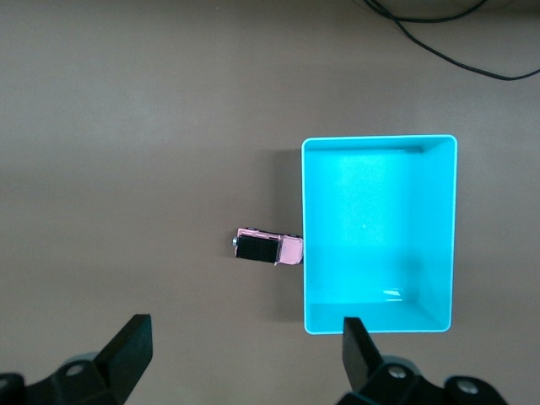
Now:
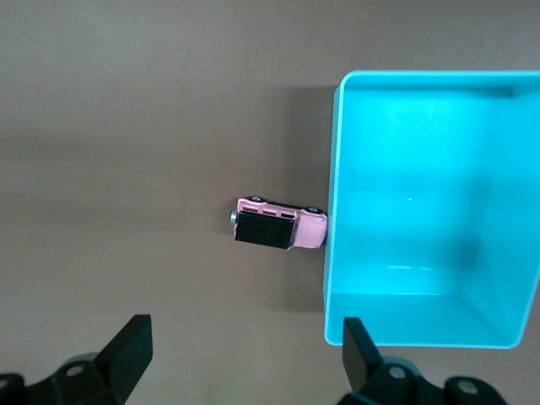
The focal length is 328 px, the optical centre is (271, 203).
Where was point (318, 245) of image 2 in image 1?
[298, 262]
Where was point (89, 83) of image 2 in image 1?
[135, 151]
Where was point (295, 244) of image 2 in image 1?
[280, 260]
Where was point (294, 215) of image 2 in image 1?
[278, 238]
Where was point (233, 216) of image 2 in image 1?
[234, 240]
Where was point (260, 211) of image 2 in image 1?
[254, 235]
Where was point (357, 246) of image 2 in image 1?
[327, 264]
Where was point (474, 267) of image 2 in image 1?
[418, 277]
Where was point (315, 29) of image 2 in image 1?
[286, 114]
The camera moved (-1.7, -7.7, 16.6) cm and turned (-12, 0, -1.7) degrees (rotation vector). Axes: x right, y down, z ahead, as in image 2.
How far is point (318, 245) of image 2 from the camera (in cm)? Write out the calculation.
Match in image 1: (298, 262)
Lens distortion: small
With the camera's turn undone = (298, 262) rotated by (12, 0, 1.7) degrees = (297, 193)
Shift in y = 193 − 245 = -52 px
Pixels from centre = 193 − 203 = -10 px
Depth = (focal length × move down − pixels from centre × move ahead) / shift = (328 × (-7.7) − (-10) × 16.6) / (-52) = (-2525.6 − (-166)) / (-52) = -2359.6 / (-52) = 45.4 cm
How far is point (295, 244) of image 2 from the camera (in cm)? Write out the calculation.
Match in image 1: (280, 260)
Lens distortion: small
With the camera's turn undone = (280, 260) rotated by (12, 0, 1.7) degrees = (279, 191)
Shift in y = 191 − 244 = -53 px
Pixels from centre = 191 − 203 = -12 px
Depth = (focal length × move down − pixels from centre × move ahead) / shift = (328 × (-7.7) − (-12) × 16.6) / (-53) = (-2525.6 − (-199.2)) / (-53) = -2326.4 / (-53) = 43.9 cm
